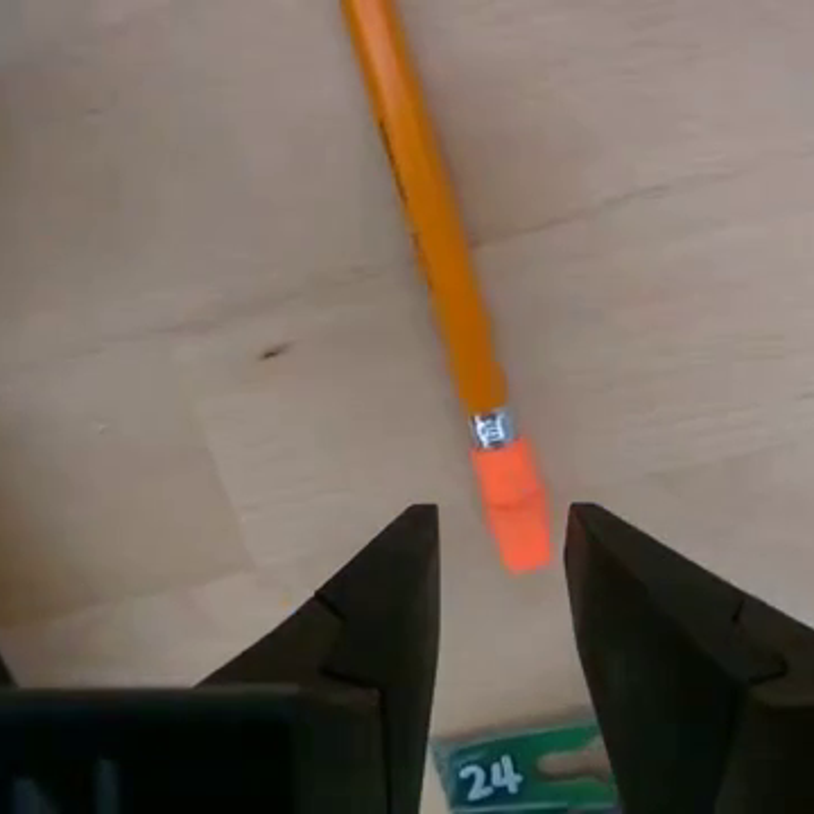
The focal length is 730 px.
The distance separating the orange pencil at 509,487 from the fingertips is 1.8 centimeters.
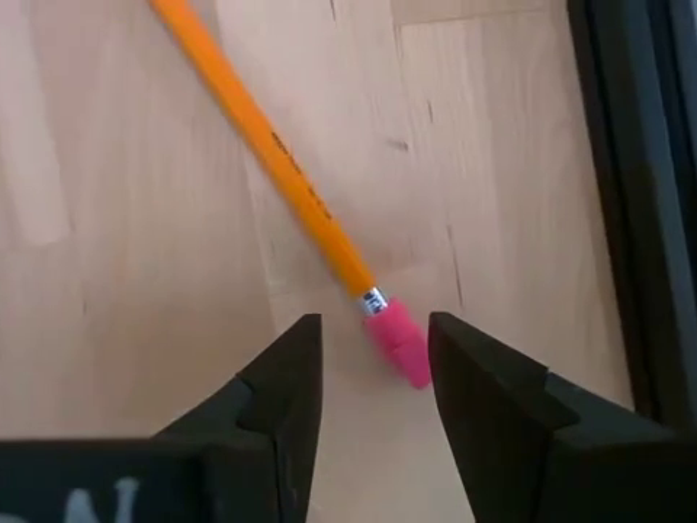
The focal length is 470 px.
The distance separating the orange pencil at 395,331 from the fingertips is 2.0 centimeters.
